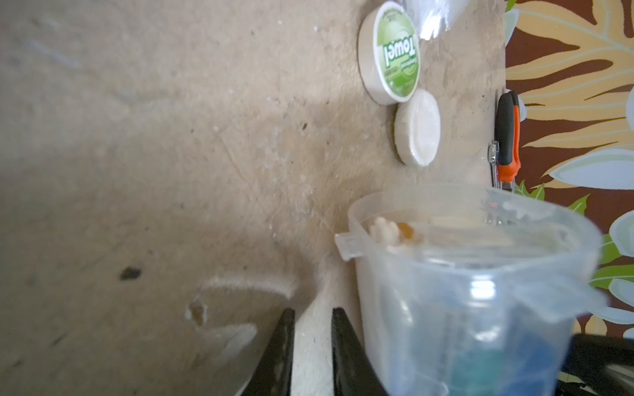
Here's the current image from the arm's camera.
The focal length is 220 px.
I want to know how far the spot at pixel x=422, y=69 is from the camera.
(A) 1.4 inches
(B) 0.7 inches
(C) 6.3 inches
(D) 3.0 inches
C
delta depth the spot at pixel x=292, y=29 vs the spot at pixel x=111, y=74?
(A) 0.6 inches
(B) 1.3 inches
B
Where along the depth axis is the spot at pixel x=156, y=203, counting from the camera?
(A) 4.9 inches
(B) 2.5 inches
B
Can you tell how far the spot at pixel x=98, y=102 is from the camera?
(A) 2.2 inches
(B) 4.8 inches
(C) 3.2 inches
A
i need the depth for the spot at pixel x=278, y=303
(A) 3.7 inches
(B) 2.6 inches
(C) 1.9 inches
A
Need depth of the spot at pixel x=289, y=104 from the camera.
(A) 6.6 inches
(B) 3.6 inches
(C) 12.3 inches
B
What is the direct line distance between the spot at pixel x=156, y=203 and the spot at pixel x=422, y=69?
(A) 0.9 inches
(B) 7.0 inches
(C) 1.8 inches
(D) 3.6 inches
B
